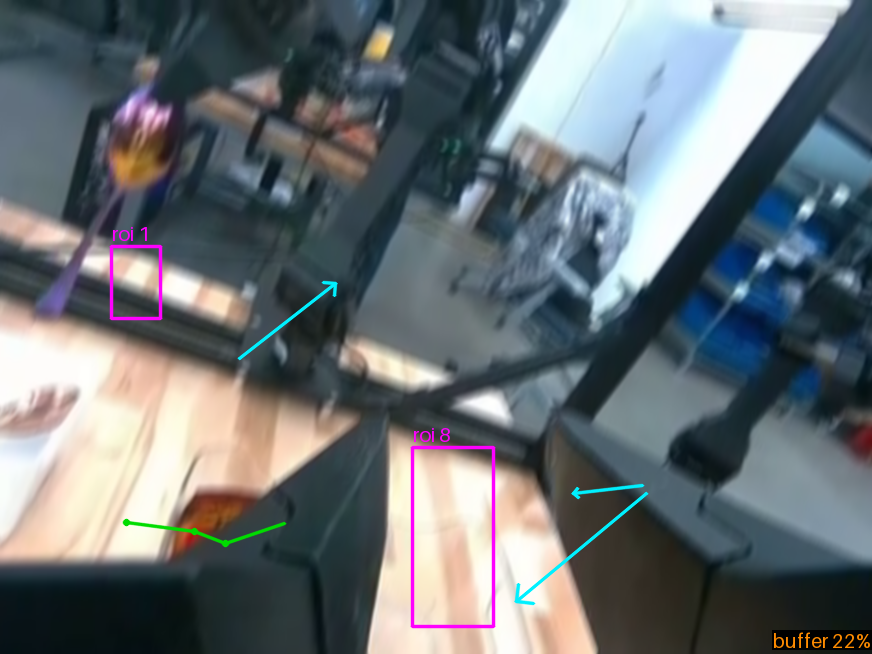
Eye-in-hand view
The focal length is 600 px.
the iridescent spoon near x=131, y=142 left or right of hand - Left
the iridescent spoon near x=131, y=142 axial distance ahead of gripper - 27.7 cm
